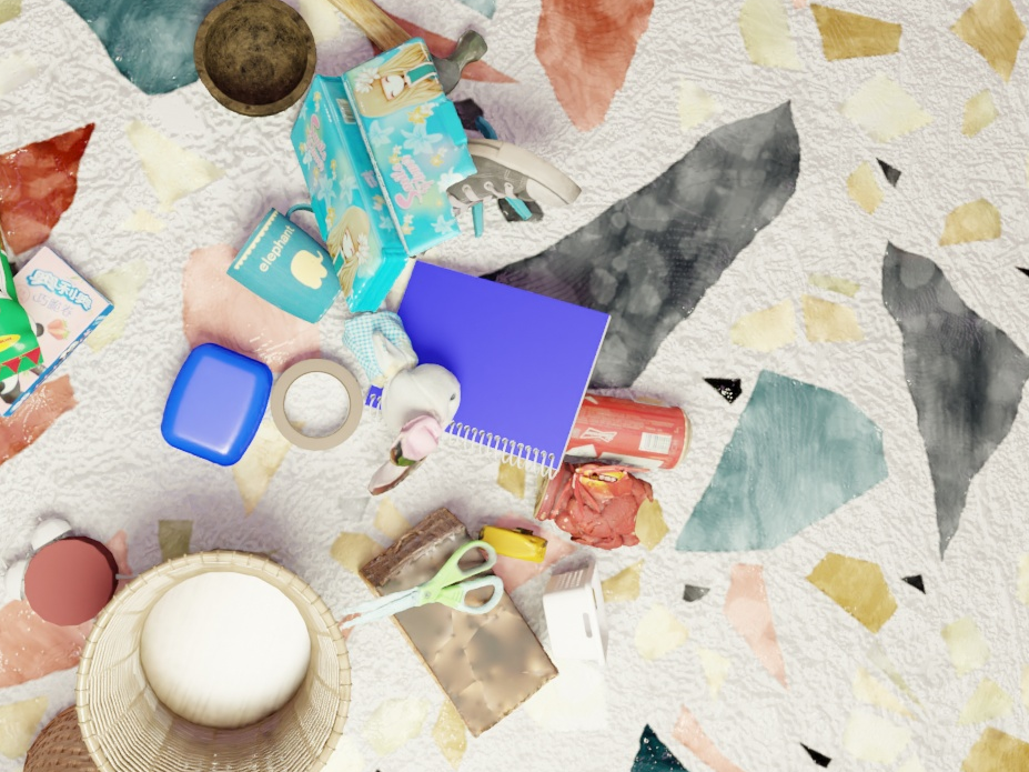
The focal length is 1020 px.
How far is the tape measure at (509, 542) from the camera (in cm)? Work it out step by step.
Edge pixels: (480, 536), (546, 549)
Real size ≈ 6.9 cm
Size in the image = √((546 - 480)² + (549 - 536)²) = 67 px
Depth = focal length × real size / size in the image = 1020 × 6.9 / 67 = 105.0 cm
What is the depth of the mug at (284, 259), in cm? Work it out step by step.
Edge pixels: (246, 239), (334, 299)
Real size ≈ 10.7 cm
Size in the image = √((334 - 246)² + (299 - 239)²) = 107 px
Depth = focal length × real size / size in the image = 1020 × 10.7 / 107 = 102.0 cm
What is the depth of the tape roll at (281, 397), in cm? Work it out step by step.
Edge pixels: (269, 404), (363, 404)
Real size ≈ 9.6 cm
Size in the image = 363 - 269 = 94 px
Depth = focal length × real size / size in the image = 1020 × 9.6 / 94 = 104.2 cm
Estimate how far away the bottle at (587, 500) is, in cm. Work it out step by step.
Edge pixels: (537, 499), (650, 499)
Real size ≈ 11.5 cm
Size in the image = 650 - 537 = 113 px
Depth = focal length × real size / size in the image = 1020 × 11.5 / 113 = 103.8 cm
